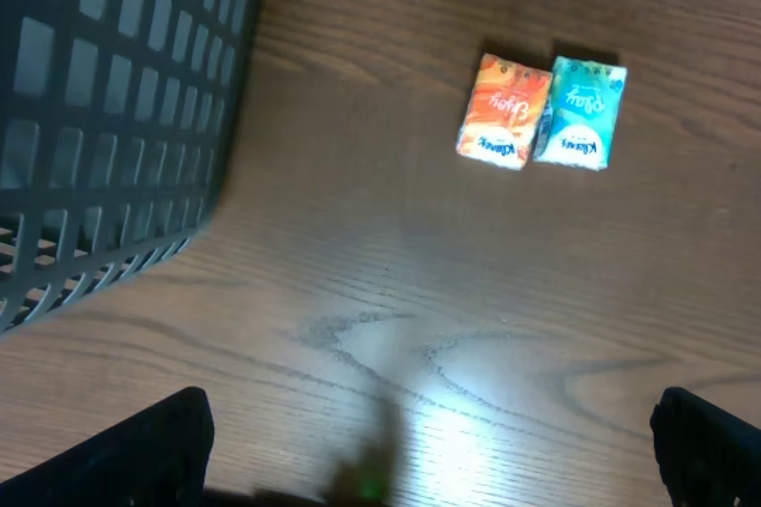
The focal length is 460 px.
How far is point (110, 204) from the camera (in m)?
0.228
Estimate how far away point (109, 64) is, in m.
0.197
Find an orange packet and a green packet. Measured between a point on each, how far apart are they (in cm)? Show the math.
Orange packet: pixel (510, 92), depth ≈ 33.4 cm
Green packet: pixel (579, 117), depth ≈ 32.8 cm
Difference across the image ≈ 5.3 cm
Depth difference = 33.4 - 32.8 = 0.6 cm
Total distance = √(difference across the image² + depth difference²) = √(5.3² + 0.6²) = 5.3 cm
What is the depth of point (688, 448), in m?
0.079
